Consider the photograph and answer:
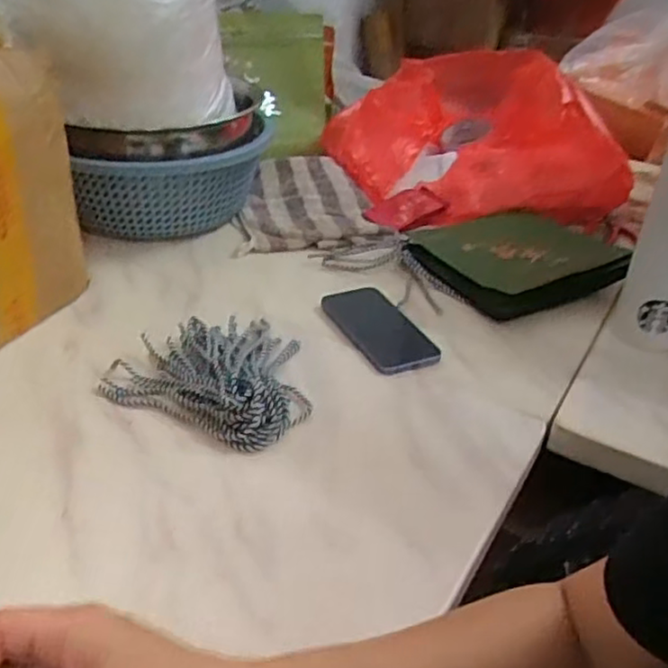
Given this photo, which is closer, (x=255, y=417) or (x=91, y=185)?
(x=255, y=417)

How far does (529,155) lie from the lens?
3.408ft

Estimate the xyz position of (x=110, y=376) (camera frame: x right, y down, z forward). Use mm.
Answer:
(-205, 39, 642)

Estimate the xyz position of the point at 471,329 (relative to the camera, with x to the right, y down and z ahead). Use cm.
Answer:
(14.6, -0.5, 74.3)

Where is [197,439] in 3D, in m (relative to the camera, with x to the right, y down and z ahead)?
(-0.112, 0.087, 0.574)

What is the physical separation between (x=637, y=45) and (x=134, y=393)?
127.9 cm

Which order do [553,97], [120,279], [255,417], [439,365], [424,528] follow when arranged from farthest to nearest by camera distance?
[553,97]
[120,279]
[439,365]
[255,417]
[424,528]

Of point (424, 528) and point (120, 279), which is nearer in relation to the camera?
point (424, 528)

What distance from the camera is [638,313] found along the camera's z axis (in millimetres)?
705

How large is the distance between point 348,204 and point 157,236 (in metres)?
0.265

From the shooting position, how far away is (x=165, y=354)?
2.150 feet

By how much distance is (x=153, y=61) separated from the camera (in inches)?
29.75

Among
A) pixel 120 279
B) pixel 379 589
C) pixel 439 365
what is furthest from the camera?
pixel 120 279

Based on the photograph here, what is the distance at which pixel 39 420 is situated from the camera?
0.586m

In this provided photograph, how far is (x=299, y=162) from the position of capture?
40.45 inches

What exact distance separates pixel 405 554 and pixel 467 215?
0.596 m

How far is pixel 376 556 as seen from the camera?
1.608 ft

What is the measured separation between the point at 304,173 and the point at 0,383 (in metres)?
0.540

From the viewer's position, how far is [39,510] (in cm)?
50.9

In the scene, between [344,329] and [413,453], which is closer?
[413,453]

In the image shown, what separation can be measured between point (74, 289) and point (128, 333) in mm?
90

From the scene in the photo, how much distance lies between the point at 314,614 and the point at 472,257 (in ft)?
1.695

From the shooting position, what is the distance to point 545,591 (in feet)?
1.326
